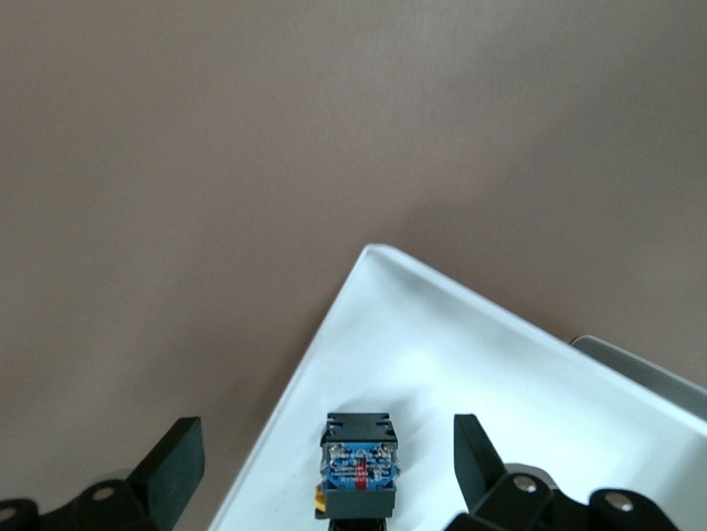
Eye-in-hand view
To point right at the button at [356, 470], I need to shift 1 centimeter to the right and 5 centimeters down.
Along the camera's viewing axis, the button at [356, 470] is 22 centimeters out.
